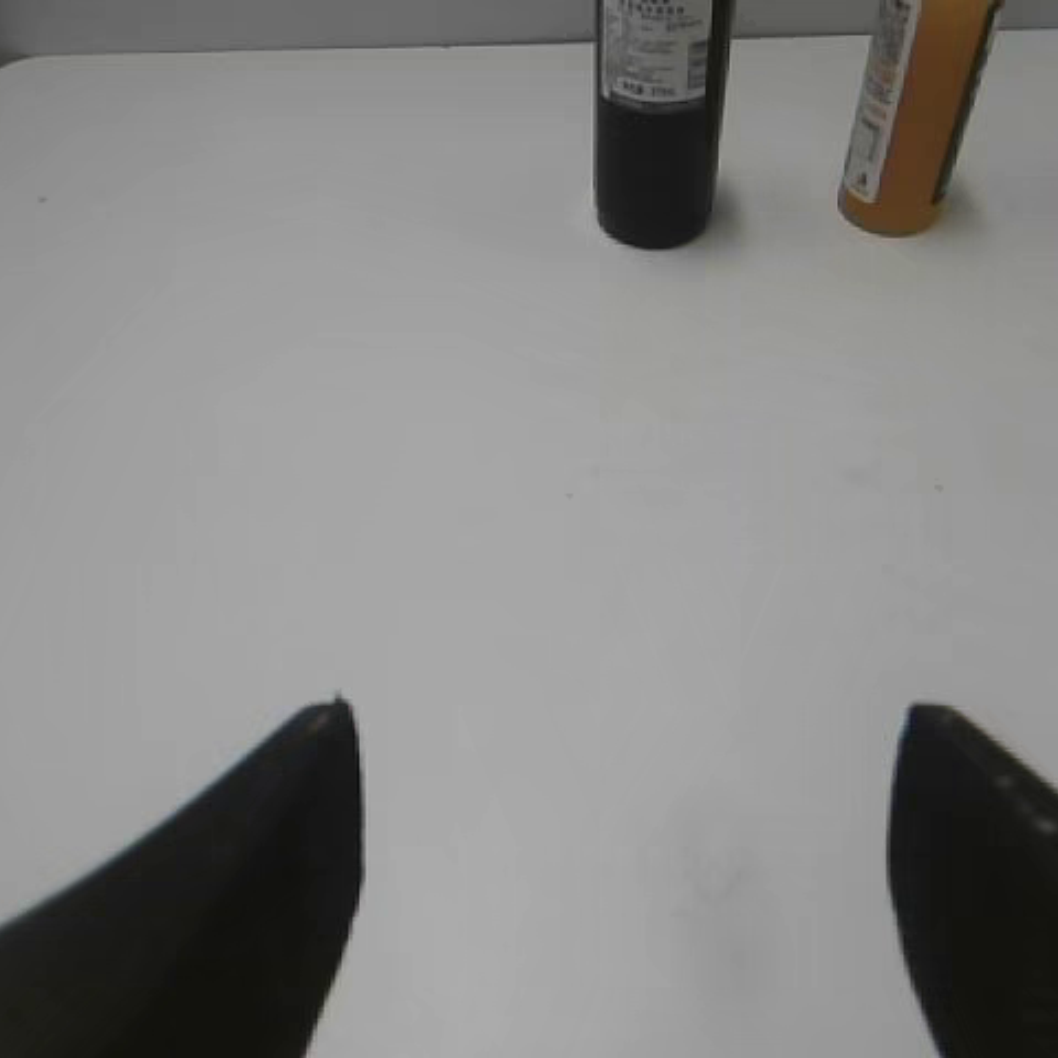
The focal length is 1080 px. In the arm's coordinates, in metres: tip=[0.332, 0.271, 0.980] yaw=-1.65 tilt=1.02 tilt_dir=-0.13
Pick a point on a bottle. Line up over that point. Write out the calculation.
Bottle: at (931, 45)
Spot straight below the gripper: below the image
Gap right in the image ≈ 0.139 m
Gap up in the image ≈ 0.381 m
Image right, in the arm's axes = (cos(yaw), sin(yaw)) = (cos(-1.65), sin(-1.65)) = (-0.079, -0.997)
Image up, in the arm's axes = (-sin(yaw), cos(yaw)) = (0.997, -0.079)
Move = gap right · image right + gap up · image up = 0.139 · (-0.079, -0.997) + 0.381 · (0.997, -0.079) = (0.369, -0.169) m
Goal = tip + move = (0.332, 0.271) + (0.369, -0.169) = (0.701, 0.102) m
Distance to move = √(0.369² + (-0.169)²) = 0.406 m
Lined up already (within 0.02 m)? 0.406 ≥ 0.02, so no
